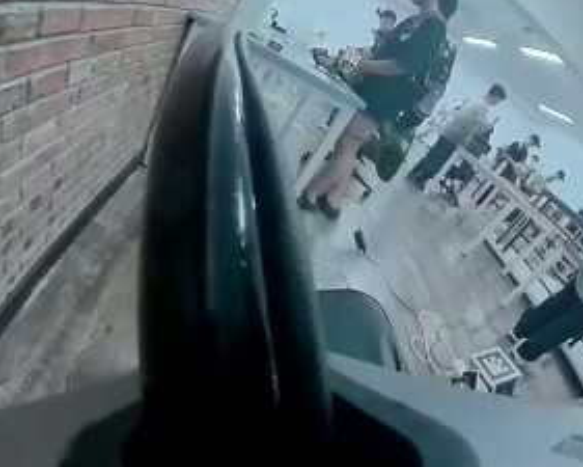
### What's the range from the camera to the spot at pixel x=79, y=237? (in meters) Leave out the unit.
0.934

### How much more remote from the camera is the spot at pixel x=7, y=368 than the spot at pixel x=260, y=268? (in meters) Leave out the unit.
0.475

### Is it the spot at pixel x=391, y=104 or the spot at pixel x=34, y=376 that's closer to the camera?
spot at pixel x=34, y=376

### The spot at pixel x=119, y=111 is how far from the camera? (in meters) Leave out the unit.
0.842

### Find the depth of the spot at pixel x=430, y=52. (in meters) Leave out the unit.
1.319

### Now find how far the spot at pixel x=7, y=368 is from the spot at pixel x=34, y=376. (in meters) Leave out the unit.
0.070

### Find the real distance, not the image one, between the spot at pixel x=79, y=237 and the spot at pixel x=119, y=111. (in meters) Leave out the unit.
0.454

